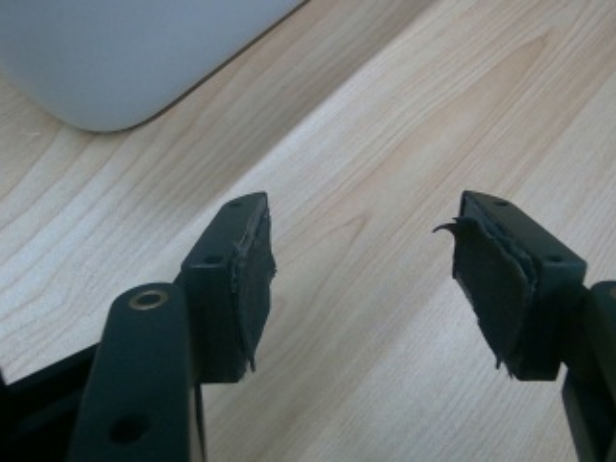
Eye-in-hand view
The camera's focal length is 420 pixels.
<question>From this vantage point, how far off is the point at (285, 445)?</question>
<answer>About 14.8 centimeters.</answer>
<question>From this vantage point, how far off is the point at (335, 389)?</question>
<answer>About 15.4 centimeters.</answer>
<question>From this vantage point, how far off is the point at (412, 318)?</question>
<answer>About 16.3 centimeters.</answer>
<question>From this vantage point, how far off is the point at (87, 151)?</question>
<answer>About 17.9 centimeters.</answer>
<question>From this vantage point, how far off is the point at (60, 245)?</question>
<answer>About 16.6 centimeters.</answer>
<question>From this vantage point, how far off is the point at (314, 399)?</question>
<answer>About 15.3 centimeters.</answer>
